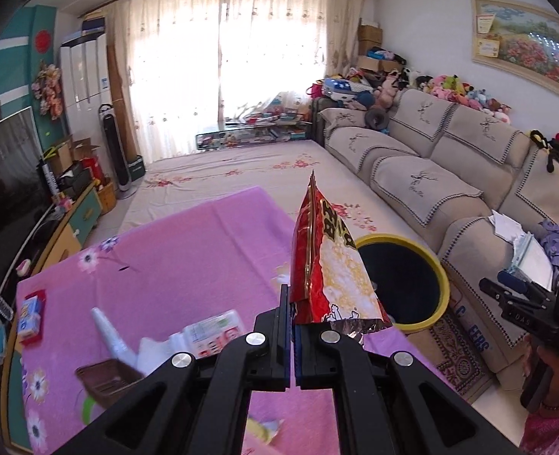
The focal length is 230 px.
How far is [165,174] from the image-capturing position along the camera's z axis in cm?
190.9

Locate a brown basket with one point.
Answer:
(106,376)

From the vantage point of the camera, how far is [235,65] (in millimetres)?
2147

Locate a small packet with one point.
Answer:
(29, 315)

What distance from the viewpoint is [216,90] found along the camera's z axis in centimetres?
228.7

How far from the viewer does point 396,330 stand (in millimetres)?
262

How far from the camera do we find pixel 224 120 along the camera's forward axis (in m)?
2.530

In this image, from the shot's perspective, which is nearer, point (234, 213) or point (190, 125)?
point (234, 213)

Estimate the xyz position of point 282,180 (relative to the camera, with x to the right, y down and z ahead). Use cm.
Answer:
(2.1, -35.0, 170.7)

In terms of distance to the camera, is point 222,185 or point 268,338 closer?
point 268,338

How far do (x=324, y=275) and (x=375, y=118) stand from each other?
2349 millimetres

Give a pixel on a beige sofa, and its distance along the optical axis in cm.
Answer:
(460,175), 126.0 cm

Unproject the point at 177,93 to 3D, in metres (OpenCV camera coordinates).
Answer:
(-1.158, -1.514, 2.148)

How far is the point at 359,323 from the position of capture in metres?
0.092

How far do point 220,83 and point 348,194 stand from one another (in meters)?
1.967

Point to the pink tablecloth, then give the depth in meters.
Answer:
(175, 251), 0.372 meters

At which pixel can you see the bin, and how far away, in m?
(437, 266), 0.397 m

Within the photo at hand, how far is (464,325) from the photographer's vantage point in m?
0.833

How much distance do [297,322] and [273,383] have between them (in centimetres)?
3.0

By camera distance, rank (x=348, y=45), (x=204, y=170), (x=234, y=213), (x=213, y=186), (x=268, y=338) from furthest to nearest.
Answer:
(x=348, y=45)
(x=204, y=170)
(x=213, y=186)
(x=234, y=213)
(x=268, y=338)

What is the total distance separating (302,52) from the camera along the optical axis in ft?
7.116

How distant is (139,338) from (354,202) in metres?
1.430
